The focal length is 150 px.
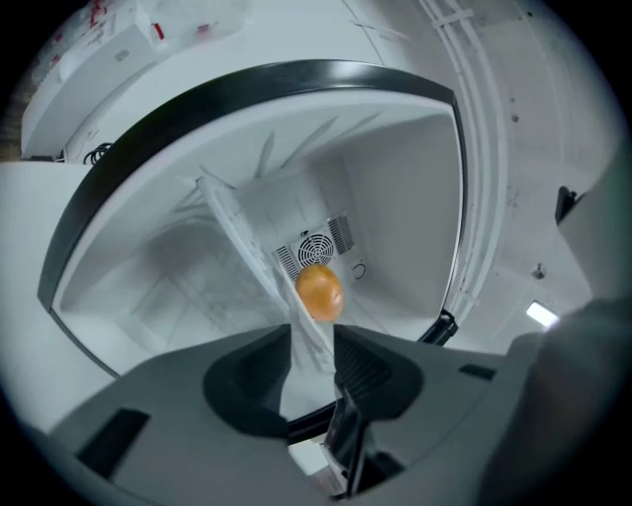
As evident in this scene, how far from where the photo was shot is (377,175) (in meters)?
0.226

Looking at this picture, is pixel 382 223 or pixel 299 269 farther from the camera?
pixel 299 269

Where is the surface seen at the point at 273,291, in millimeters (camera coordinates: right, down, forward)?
(-35, 31, 118)

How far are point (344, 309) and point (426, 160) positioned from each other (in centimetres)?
35.5

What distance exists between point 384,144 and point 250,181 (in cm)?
20.6

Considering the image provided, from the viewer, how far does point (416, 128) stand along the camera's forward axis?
124mm

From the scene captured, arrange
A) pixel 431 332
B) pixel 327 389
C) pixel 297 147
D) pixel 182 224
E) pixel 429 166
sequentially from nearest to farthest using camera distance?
pixel 297 147
pixel 429 166
pixel 182 224
pixel 327 389
pixel 431 332

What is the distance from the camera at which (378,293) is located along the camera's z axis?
372 mm

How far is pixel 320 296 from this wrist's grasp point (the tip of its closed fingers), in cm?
5.1

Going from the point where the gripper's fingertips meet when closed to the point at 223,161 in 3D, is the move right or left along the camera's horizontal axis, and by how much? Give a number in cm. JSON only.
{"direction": "left", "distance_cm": 5.9}

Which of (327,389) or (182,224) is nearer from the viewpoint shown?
(182,224)

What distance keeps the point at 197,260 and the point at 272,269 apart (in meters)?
0.181

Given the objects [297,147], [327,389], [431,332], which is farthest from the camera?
[431,332]

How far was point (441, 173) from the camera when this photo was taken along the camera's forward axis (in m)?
0.135

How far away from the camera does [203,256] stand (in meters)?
0.233

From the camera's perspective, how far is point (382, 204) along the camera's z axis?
253 millimetres

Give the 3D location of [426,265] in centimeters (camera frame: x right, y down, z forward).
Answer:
(19.7, 2.0, 22.9)

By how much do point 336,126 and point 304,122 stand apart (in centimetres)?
3.8

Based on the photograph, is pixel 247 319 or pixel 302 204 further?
pixel 247 319

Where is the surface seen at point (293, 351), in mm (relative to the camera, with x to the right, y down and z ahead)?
(-51, 233, 317)

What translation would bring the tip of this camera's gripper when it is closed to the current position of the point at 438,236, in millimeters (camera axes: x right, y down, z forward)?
(175, -79, 73)

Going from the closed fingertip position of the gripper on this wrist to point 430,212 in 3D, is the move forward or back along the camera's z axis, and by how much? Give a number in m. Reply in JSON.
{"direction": "forward", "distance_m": 0.069}

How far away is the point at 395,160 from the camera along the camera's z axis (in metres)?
0.180

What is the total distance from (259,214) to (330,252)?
0.170 m

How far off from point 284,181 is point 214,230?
0.492 ft

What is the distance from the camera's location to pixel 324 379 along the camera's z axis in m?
0.245

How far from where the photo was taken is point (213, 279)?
0.831ft
